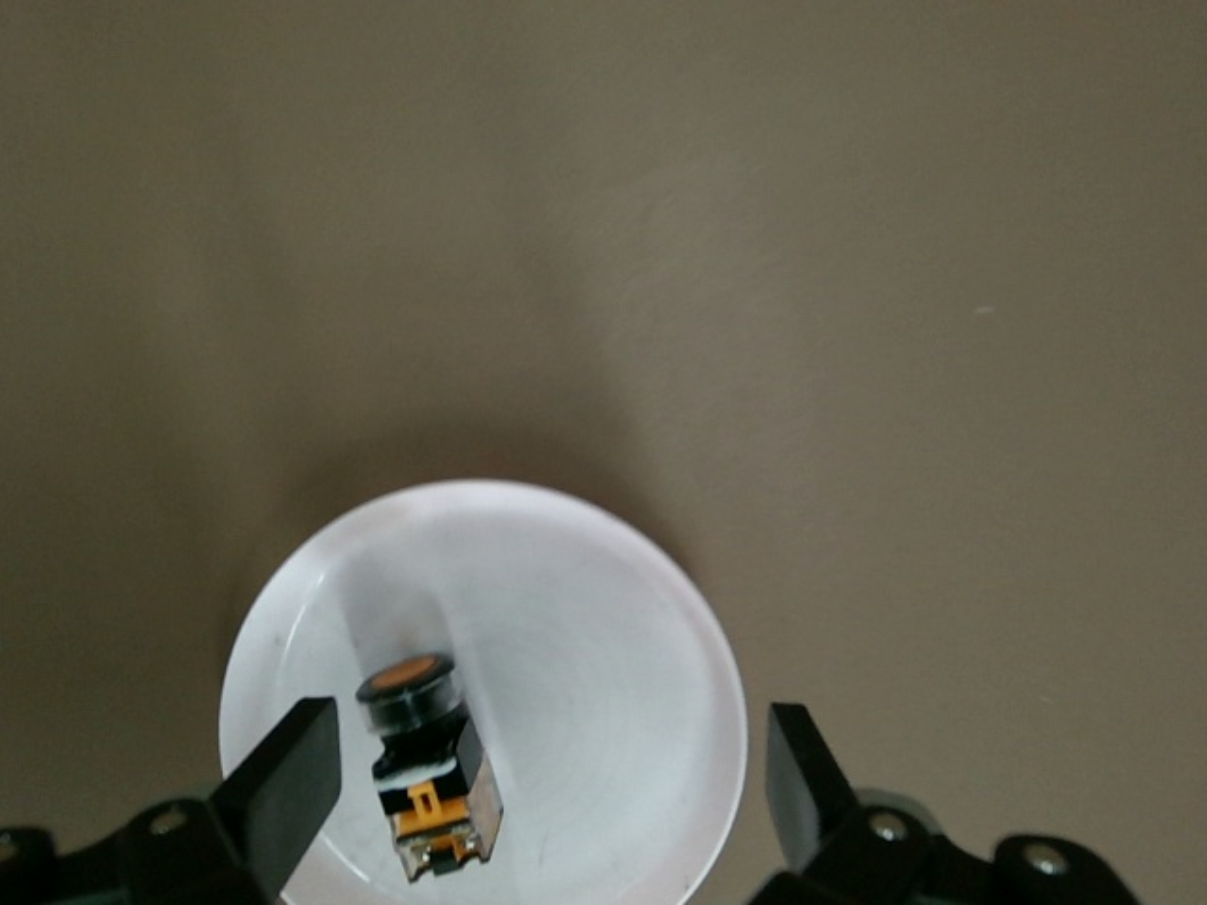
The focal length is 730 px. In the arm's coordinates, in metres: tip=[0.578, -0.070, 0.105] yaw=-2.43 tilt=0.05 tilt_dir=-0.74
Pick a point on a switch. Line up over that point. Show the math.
Switch: at (425, 756)
Where the gripper would land: (577, 602)
Gap right in the picture ≈ -0.049 m
Gap up in the picture ≈ -0.043 m
Picture right, in the arm's axes = (cos(yaw), sin(yaw)) = (cos(-2.43), sin(-2.43)) = (-0.757, -0.653)
Picture up, in the arm's axes = (-sin(yaw), cos(yaw)) = (0.653, -0.757)
Move = gap right × picture right + gap up × picture up = -0.049 × (-0.757, -0.653) + (-0.043) × (0.653, -0.757) = (0.009, 0.065) m
New position = tip + move = (0.578, -0.070) + (0.009, 0.065) = (0.587, -0.005) m
Length of the move = √(0.009² + 0.065²) = 0.066 m
Lined up before the move (within 0.02 m)? 0.066 ≥ 0.02, so no
